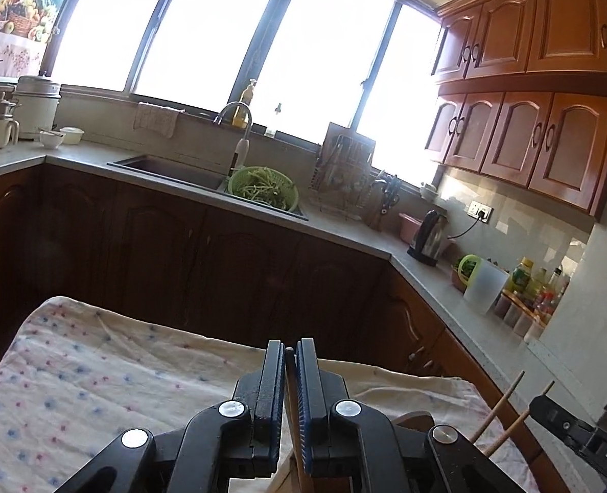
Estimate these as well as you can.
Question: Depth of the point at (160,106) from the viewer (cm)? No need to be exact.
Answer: 137 cm.

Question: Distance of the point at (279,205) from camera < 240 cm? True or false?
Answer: True.

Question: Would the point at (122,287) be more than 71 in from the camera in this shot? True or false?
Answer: False.

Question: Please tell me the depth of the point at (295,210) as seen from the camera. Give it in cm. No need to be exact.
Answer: 131 cm.

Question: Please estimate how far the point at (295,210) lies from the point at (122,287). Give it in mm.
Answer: 779 mm.

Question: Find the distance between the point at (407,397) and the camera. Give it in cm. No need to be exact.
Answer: 46 cm.

